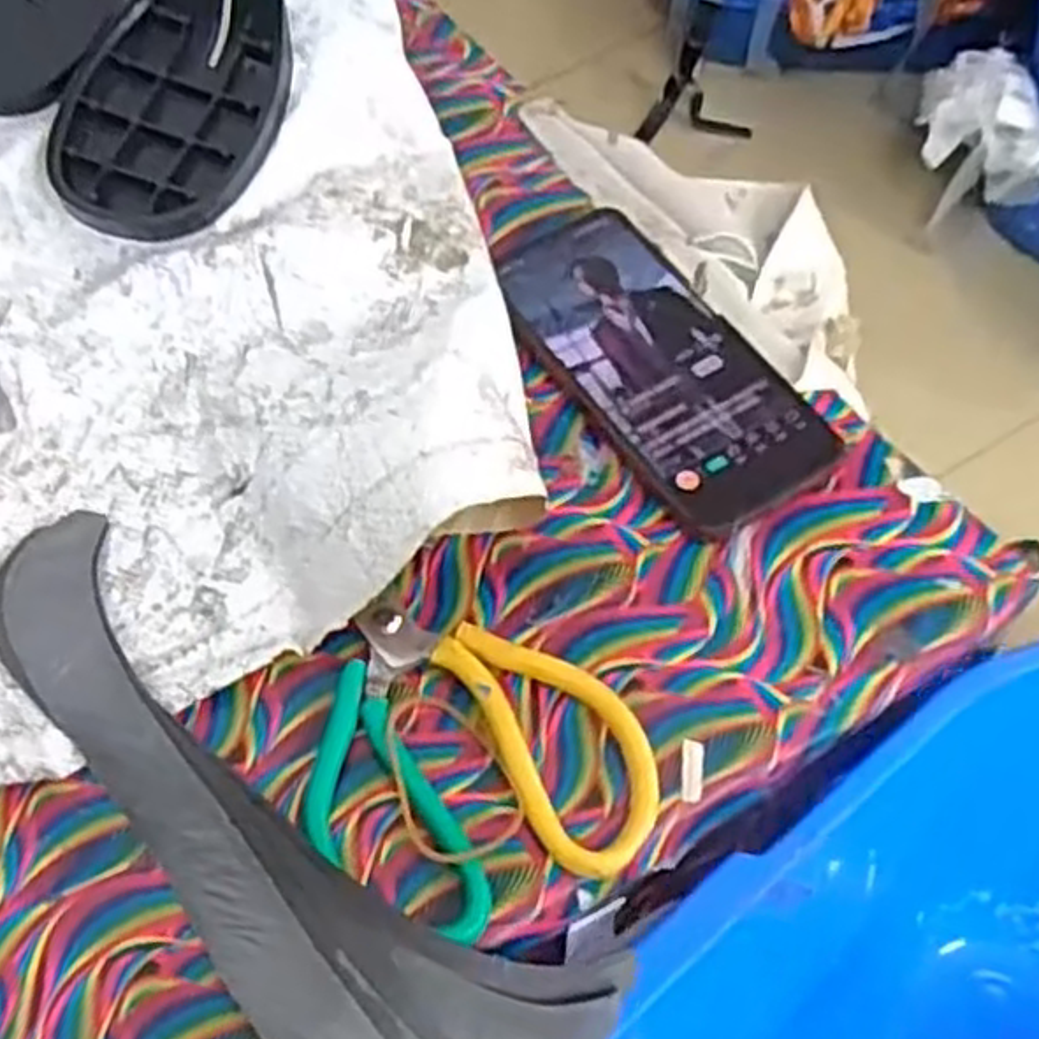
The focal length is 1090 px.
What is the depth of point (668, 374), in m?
0.455
